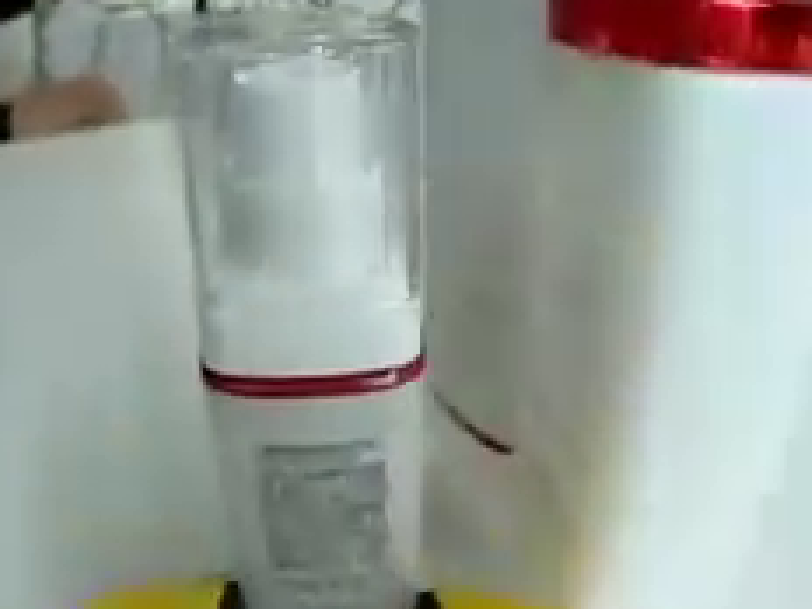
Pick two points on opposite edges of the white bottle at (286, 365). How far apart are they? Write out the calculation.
Real size ≈ 2.6 cm
Edges: (204, 367), (421, 362)
Size in pixels = √((421 - 204)² + (367 - 362)²) = 217 px
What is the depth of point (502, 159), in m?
0.131
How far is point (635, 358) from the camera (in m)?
0.090
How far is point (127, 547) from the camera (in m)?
0.169
